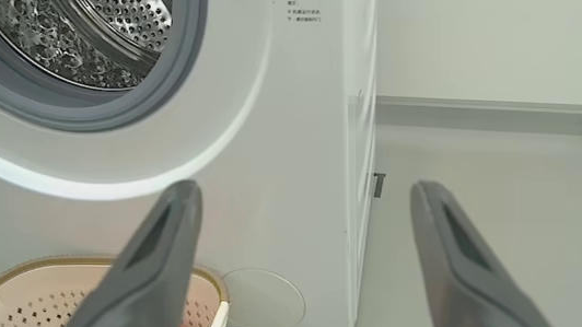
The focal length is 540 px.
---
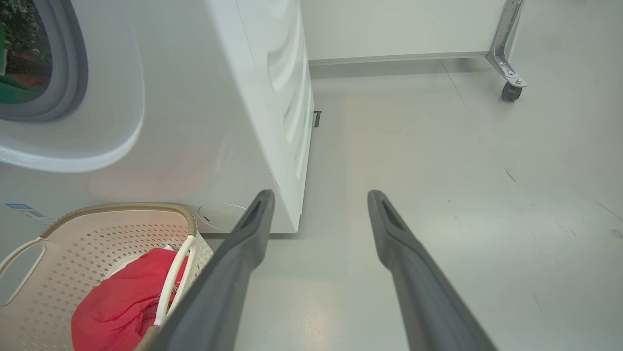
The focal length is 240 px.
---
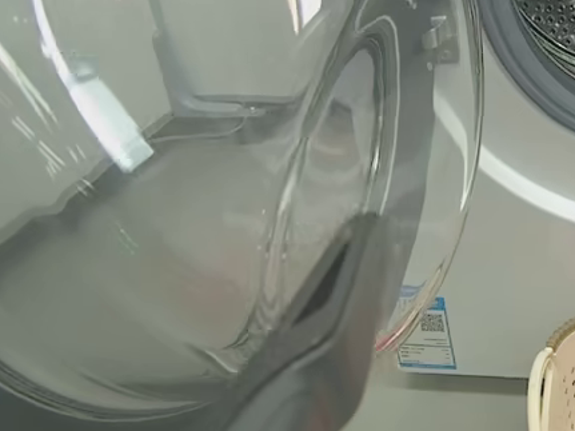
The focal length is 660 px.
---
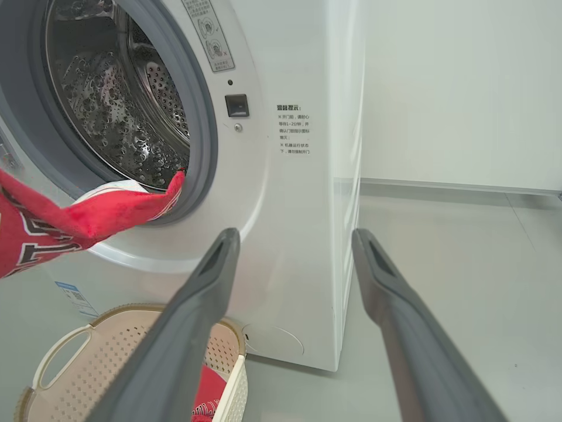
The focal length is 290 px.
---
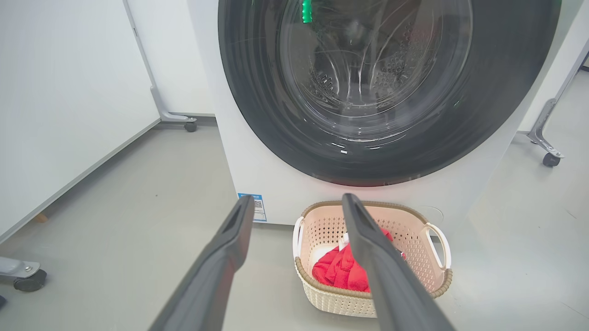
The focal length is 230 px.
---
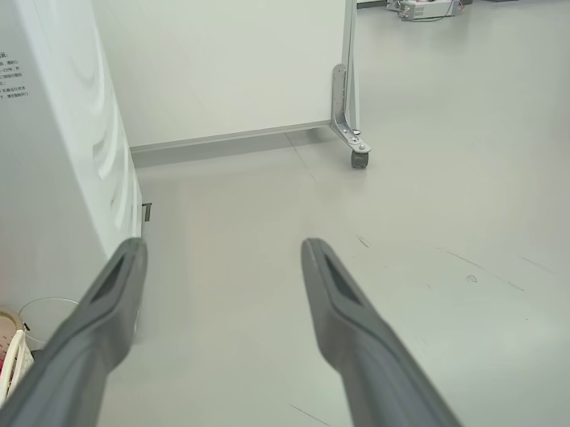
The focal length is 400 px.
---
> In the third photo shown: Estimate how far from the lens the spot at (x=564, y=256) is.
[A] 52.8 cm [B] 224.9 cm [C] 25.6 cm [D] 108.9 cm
A
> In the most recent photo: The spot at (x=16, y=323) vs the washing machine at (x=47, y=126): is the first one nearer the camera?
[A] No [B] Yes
A
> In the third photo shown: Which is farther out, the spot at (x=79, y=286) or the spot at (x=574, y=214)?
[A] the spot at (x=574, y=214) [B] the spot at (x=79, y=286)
A
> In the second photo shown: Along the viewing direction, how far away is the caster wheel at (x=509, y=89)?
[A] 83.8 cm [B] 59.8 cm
B
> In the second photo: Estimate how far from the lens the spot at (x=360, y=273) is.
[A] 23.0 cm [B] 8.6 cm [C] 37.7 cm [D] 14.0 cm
C
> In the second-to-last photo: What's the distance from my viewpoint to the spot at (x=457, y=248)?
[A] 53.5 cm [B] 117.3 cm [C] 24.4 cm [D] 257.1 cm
A
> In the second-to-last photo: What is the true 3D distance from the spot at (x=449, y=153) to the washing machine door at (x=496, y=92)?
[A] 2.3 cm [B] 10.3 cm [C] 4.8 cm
B
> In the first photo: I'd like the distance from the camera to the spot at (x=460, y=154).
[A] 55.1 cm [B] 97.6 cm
B
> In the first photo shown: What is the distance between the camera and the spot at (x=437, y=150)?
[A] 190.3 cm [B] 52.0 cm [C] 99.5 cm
C
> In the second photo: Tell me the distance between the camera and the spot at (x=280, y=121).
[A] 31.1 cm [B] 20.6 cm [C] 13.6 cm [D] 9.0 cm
A
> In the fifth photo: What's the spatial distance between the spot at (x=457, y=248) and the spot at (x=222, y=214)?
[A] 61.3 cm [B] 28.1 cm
A
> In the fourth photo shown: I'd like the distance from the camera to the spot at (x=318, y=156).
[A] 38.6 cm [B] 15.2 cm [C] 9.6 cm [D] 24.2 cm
D
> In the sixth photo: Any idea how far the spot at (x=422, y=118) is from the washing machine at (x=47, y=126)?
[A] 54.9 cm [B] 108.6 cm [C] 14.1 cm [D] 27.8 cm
B
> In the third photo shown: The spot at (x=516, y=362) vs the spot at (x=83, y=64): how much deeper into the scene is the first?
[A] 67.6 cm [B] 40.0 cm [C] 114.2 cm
B
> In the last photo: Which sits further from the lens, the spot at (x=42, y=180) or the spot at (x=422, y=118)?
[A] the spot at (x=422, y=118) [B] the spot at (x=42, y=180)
A
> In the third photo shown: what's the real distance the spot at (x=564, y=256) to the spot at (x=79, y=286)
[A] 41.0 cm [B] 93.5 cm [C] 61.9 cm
A
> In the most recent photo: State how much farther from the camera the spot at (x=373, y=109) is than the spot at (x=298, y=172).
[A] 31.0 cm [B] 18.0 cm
A
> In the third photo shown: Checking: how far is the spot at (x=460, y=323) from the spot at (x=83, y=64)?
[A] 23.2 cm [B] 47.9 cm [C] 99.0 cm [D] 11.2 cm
B
